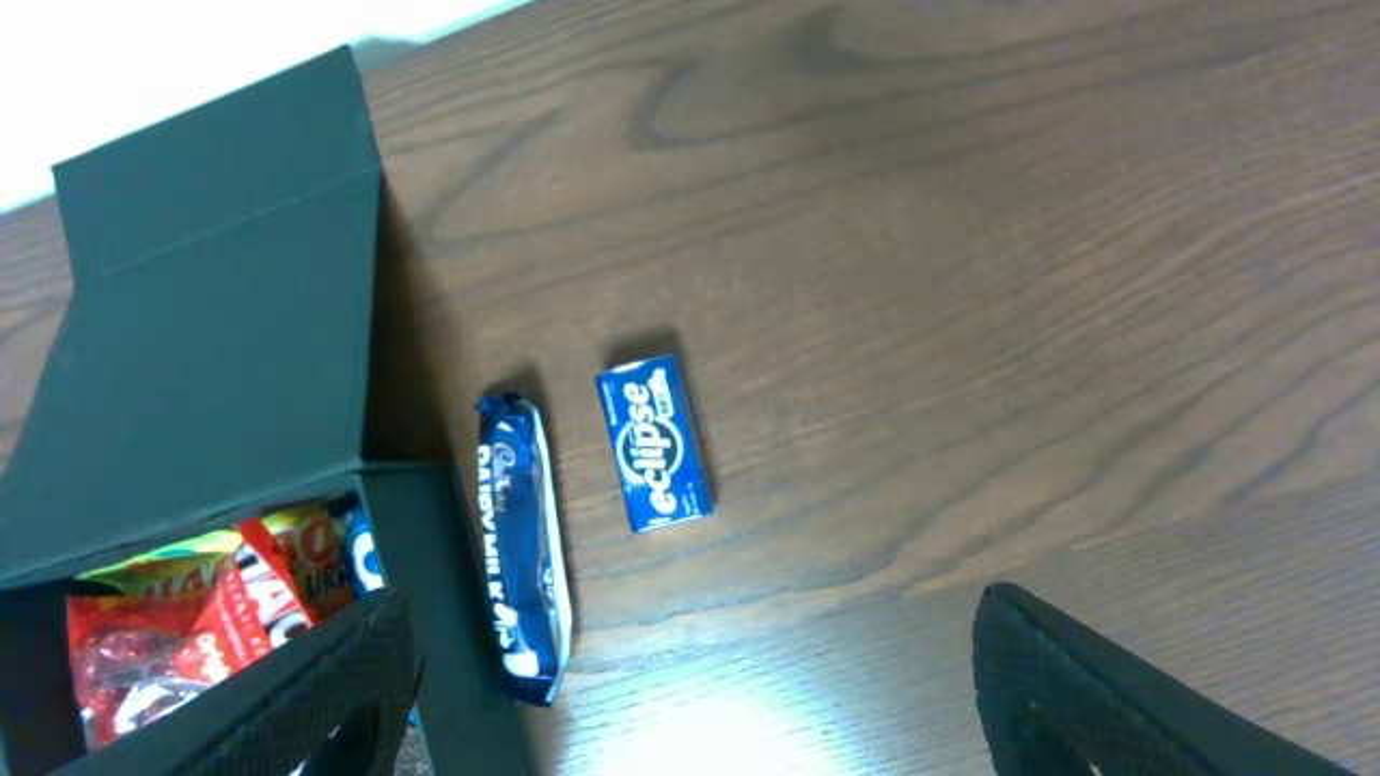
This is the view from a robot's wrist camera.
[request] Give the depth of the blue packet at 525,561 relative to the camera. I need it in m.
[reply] 0.331
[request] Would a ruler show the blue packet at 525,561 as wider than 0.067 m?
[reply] No.
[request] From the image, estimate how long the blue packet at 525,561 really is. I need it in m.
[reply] 0.145
